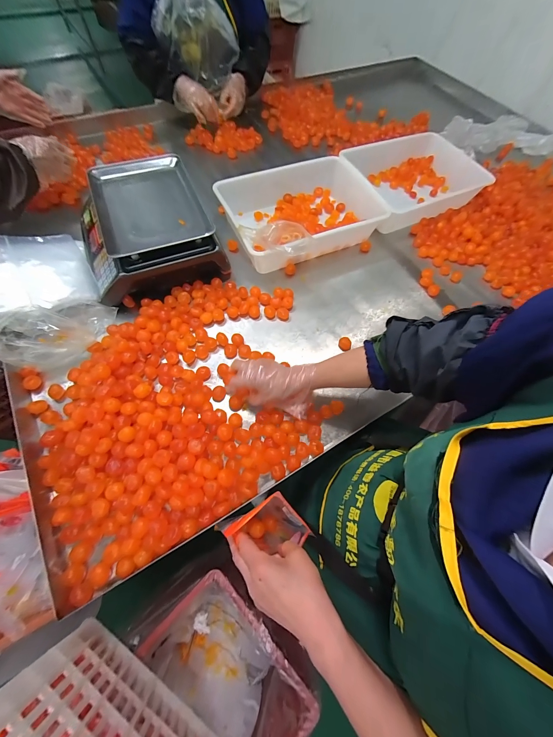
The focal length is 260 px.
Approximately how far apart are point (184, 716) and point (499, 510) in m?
0.64

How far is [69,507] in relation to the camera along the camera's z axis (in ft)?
1.46

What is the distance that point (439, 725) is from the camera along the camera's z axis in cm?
19.9

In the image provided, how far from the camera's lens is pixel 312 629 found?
26.4 centimetres

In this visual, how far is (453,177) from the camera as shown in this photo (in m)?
0.88

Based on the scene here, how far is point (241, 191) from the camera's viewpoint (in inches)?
29.69

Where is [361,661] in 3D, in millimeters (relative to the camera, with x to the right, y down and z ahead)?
(86, 294, 259)

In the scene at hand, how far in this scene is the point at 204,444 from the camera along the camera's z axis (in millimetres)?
492

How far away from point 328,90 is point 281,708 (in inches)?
76.92

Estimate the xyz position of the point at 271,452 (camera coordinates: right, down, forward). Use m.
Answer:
(-0.010, 0.160, 0.495)

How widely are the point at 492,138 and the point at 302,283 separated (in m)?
1.05

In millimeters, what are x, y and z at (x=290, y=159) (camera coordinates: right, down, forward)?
(54, -794, 982)

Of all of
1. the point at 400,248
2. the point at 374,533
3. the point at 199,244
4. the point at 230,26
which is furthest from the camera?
the point at 230,26

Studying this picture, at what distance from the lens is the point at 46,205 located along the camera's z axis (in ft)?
2.37

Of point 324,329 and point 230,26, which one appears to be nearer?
point 324,329

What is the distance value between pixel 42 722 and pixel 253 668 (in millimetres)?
393

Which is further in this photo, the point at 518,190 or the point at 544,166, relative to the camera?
the point at 544,166

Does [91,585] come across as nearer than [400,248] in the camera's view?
Yes

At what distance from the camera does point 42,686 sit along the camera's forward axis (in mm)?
346

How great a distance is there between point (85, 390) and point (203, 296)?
334mm

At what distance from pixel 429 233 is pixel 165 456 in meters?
0.94

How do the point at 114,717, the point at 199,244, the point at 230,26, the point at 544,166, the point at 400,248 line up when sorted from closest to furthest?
the point at 114,717
the point at 199,244
the point at 400,248
the point at 230,26
the point at 544,166

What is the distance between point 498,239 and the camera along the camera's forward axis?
78.6 cm
